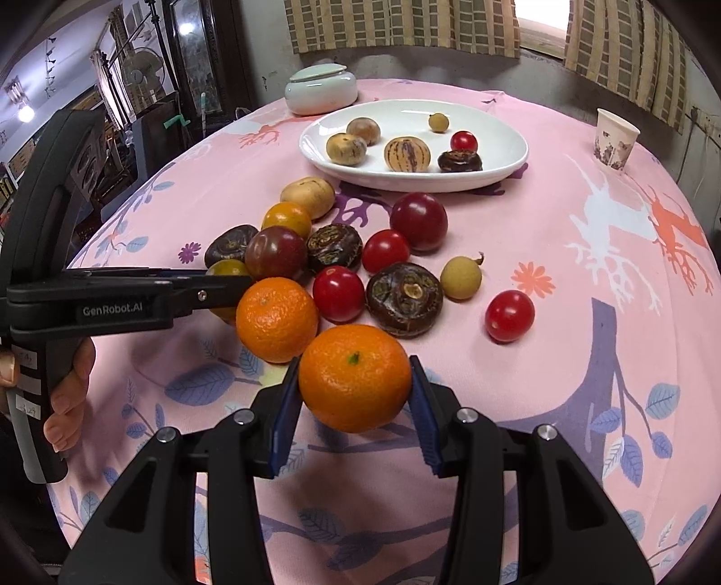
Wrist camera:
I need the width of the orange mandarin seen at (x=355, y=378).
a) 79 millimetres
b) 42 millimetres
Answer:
b) 42 millimetres
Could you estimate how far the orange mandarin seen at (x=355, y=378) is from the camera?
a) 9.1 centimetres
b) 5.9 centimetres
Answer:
a) 9.1 centimetres
